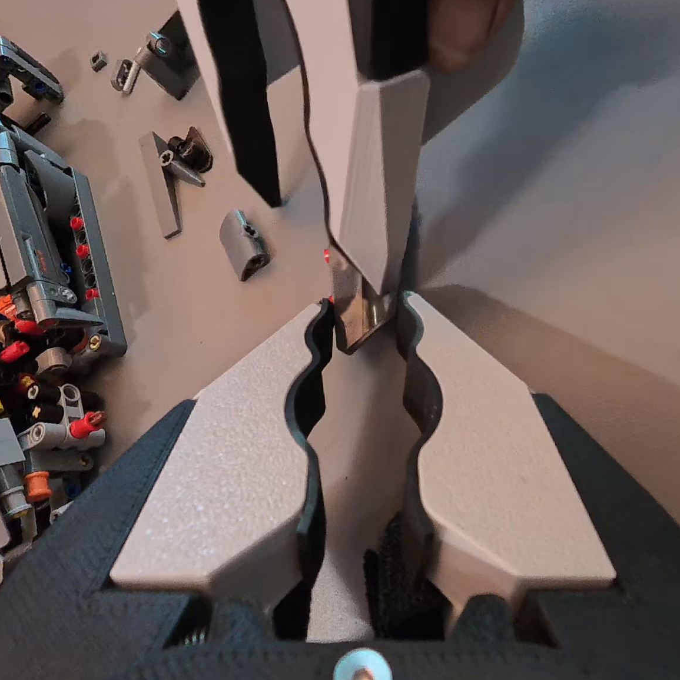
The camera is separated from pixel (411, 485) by 0.075 m.
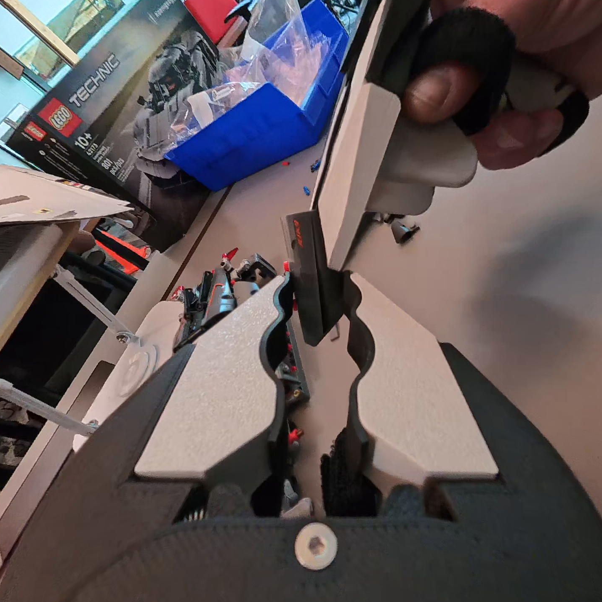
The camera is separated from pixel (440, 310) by 0.228 m.
